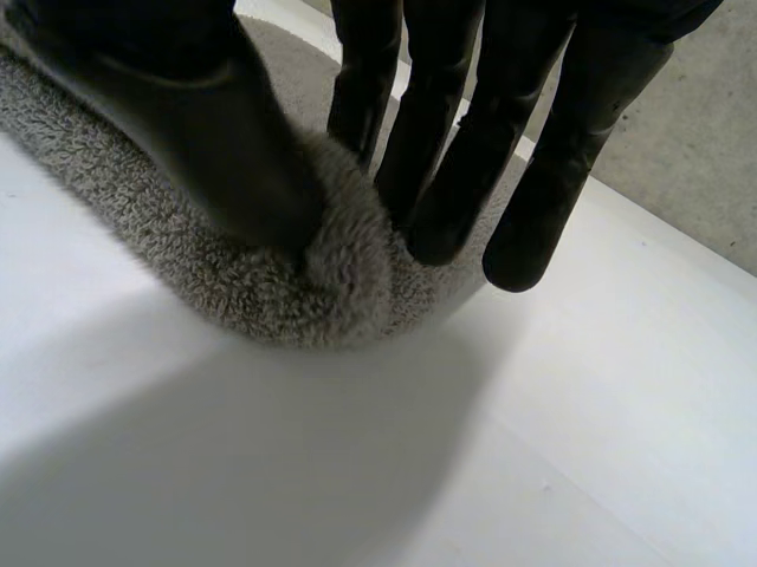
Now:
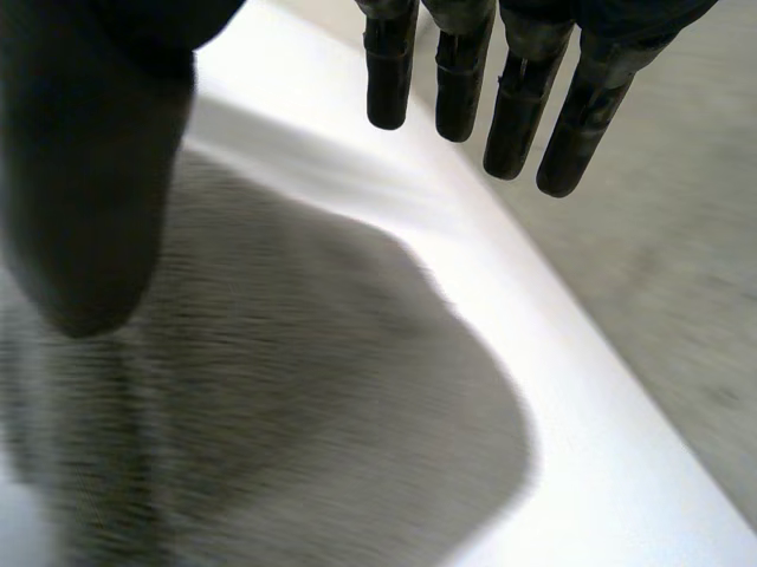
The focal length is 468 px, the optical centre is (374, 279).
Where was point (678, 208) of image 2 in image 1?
out of view
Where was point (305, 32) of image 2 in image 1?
out of view
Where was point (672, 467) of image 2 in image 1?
[593, 194]
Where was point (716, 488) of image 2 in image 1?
[639, 208]
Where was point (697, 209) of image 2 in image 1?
out of view
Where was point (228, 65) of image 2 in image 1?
out of view
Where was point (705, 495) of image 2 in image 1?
[630, 211]
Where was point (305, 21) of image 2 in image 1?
out of view
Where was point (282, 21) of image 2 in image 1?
out of view
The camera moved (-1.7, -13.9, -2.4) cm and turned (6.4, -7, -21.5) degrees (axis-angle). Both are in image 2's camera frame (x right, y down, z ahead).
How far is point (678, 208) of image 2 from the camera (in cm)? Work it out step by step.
Same point in image 1: out of view, so can't triangulate
Estimated depth ≈ 59.8 cm
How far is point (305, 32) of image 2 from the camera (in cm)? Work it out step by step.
Same point in image 1: out of view, so can't triangulate
Estimated depth ≈ 72.5 cm
